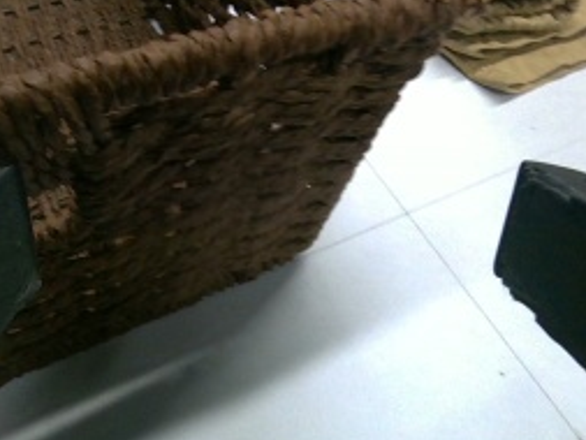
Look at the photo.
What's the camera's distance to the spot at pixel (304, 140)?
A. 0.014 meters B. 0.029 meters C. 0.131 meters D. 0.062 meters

C.

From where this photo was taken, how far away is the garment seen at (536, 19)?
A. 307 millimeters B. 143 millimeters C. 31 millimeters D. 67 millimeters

A.

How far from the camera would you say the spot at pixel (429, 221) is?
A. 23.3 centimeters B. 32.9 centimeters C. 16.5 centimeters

A.

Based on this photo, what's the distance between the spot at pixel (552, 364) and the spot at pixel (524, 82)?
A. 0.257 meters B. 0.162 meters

B.

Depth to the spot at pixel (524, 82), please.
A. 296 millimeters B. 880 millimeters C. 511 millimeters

A.

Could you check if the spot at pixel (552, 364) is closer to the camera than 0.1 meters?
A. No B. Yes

A.

